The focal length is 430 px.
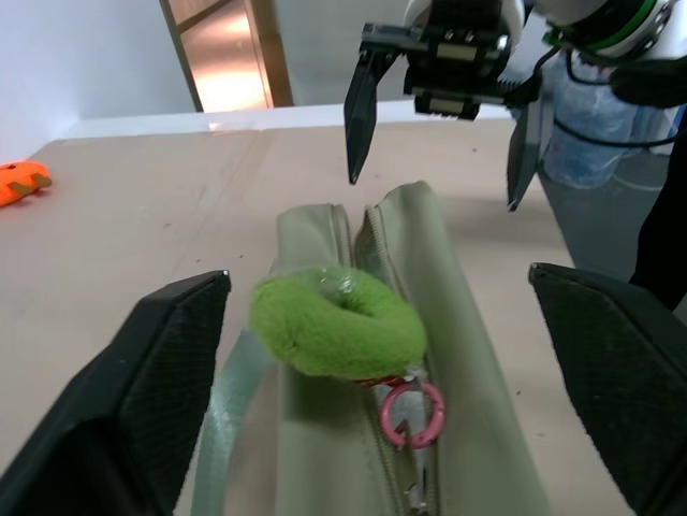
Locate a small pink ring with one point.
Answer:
(410,413)

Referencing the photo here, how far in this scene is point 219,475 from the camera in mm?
259

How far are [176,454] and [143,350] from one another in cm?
1.9

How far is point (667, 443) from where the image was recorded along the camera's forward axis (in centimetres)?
6.2

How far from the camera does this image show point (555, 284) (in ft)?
0.29

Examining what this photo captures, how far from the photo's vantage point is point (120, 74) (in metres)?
0.83

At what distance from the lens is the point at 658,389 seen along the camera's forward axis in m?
0.06

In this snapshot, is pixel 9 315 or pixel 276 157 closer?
pixel 9 315

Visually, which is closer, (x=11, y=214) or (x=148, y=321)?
(x=148, y=321)

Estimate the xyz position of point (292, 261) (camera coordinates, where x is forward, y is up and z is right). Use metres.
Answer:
(0.204, -0.001, -0.025)

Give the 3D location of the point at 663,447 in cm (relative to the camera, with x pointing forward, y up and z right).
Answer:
(6.2, -2.8, 4.7)

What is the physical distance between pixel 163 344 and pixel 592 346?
0.07 m

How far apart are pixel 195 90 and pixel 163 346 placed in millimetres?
1196

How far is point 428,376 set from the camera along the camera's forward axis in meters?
0.17

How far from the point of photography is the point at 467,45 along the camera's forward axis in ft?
0.70

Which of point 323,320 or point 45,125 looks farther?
point 45,125

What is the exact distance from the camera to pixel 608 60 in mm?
314

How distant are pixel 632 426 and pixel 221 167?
1.804 feet
